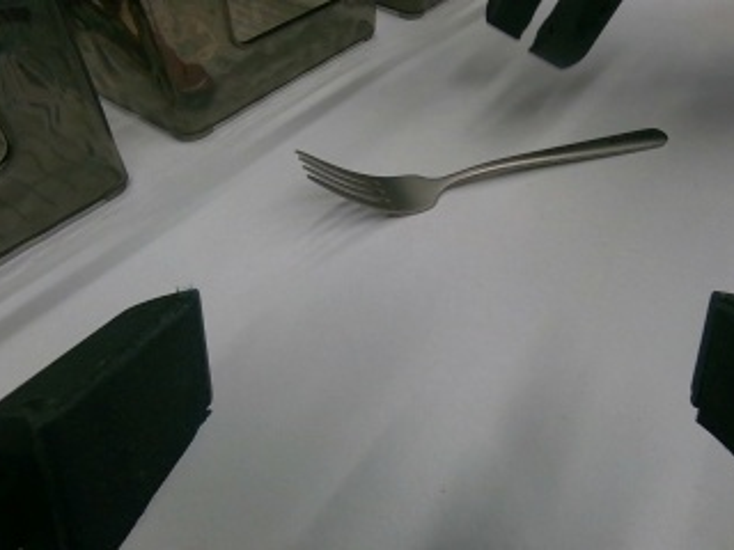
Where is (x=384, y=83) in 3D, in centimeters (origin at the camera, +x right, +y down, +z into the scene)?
(1.0, -10.5, 27.2)

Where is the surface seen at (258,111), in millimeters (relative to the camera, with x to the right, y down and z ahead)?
(-53, -81, 250)

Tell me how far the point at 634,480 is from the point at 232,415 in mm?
117

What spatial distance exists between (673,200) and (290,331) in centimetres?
18.0

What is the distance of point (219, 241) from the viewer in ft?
0.631

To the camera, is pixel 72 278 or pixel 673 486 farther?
pixel 72 278

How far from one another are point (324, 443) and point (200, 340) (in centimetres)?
7.3

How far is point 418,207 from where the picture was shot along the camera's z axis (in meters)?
0.206

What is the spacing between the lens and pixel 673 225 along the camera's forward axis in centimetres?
20.5

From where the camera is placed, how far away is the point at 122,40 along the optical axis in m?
0.206

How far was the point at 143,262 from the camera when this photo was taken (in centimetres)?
18.5

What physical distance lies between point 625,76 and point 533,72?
5.8 cm

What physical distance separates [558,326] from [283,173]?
0.429 feet

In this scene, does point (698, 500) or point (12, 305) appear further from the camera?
point (12, 305)

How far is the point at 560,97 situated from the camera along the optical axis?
0.271m

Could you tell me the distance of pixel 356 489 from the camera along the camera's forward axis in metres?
0.134

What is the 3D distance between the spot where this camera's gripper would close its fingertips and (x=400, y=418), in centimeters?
5.2

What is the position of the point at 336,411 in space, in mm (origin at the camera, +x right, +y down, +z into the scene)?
(-9, 41, 149)

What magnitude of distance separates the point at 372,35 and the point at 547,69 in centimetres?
10.9

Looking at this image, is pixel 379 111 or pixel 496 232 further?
pixel 379 111

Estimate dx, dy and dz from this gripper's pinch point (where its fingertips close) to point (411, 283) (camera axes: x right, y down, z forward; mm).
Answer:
(-2, -3, 70)

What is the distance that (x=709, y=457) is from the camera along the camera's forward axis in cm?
14.1

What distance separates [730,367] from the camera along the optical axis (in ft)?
0.243

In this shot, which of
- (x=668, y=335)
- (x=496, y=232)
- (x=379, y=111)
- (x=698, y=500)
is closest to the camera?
(x=698, y=500)

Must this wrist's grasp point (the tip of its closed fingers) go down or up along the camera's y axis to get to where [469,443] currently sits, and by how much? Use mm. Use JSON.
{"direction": "down", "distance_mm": 43}

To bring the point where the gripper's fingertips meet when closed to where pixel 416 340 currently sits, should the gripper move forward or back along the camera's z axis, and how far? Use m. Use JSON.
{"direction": "forward", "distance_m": 0.054}

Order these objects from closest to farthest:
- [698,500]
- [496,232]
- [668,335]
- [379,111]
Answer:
[698,500]
[668,335]
[496,232]
[379,111]
